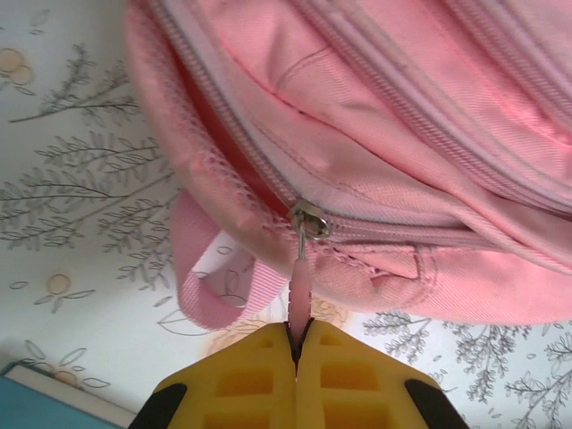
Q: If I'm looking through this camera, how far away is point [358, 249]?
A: 0.109 m
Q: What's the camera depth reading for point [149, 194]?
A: 0.152 m
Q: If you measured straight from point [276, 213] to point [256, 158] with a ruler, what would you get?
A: 0.018 m
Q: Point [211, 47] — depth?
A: 0.099 m
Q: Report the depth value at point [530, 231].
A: 0.109 m
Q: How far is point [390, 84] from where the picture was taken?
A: 0.103 m
